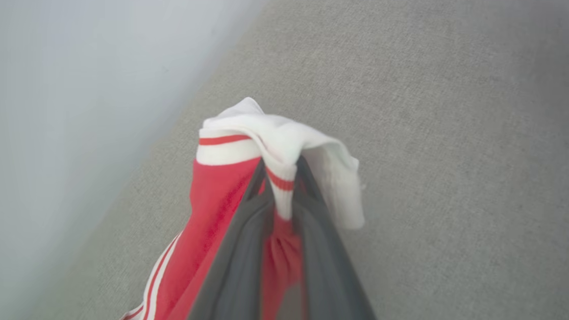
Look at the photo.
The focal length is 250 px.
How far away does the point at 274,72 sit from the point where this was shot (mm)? 302 millimeters
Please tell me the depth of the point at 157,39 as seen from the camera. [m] 0.417 meters
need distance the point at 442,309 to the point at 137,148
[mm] 522 millimeters
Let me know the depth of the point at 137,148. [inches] 19.1 inches
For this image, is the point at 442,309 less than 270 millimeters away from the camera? yes
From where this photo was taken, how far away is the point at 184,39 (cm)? 45.6 centimeters
